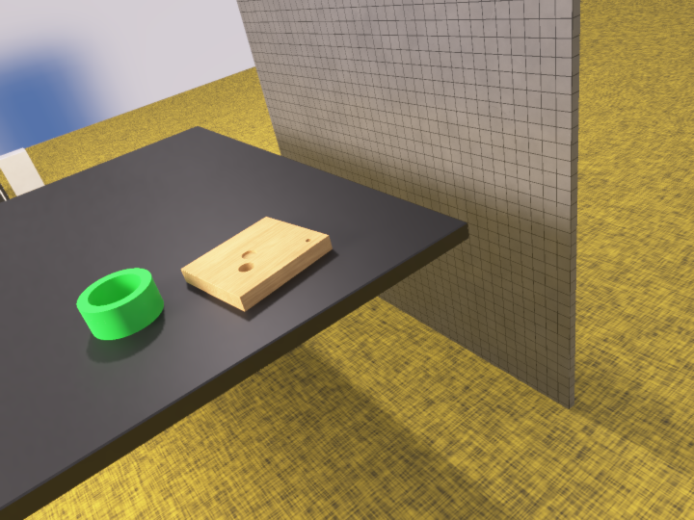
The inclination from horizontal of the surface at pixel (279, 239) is 0 degrees.
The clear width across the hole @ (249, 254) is 0.024 meters.
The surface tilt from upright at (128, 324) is 0 degrees.
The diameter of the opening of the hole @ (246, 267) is 0.025 meters.
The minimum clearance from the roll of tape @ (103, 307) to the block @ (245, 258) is 0.045 meters.
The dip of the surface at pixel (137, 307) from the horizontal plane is 90 degrees.
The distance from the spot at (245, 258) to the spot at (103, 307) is 0.207 meters.
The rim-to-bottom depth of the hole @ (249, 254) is 0.004 meters.
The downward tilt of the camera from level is 31 degrees.
